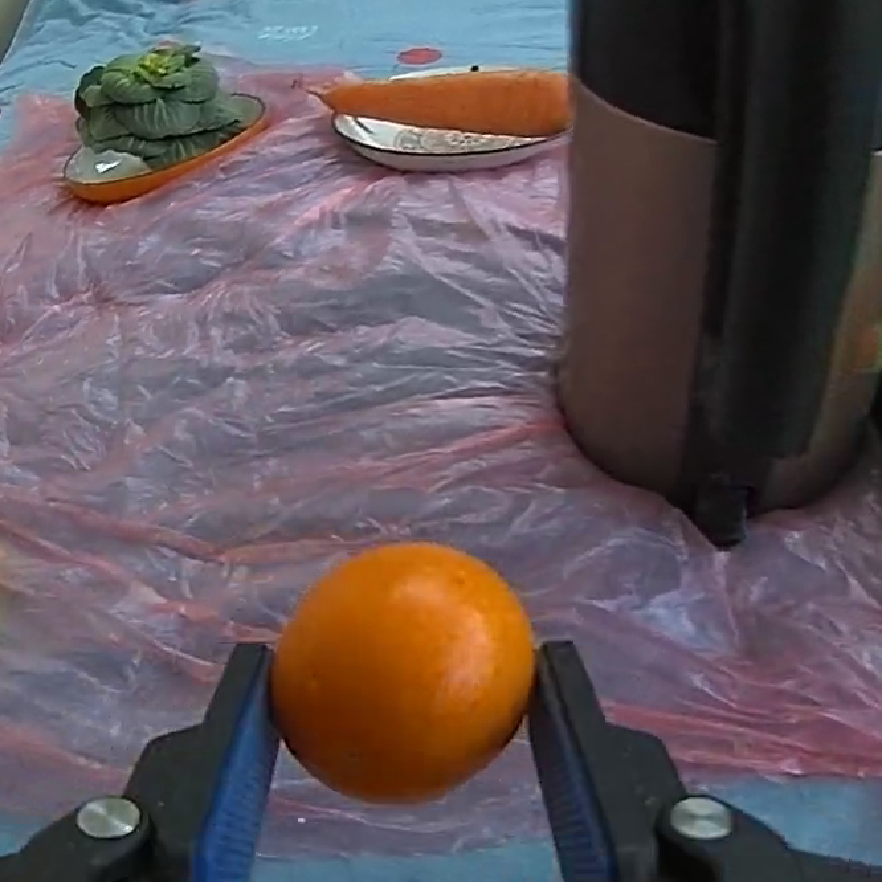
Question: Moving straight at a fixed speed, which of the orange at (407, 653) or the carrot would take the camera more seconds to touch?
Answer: the carrot

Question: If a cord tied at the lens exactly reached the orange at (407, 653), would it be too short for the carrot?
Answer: yes

